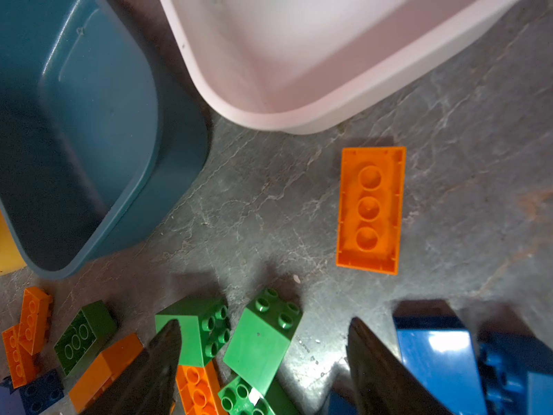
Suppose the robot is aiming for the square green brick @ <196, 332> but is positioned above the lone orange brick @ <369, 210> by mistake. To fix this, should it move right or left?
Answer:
Left
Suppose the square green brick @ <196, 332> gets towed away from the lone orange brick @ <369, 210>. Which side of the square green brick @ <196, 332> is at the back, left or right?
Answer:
Right
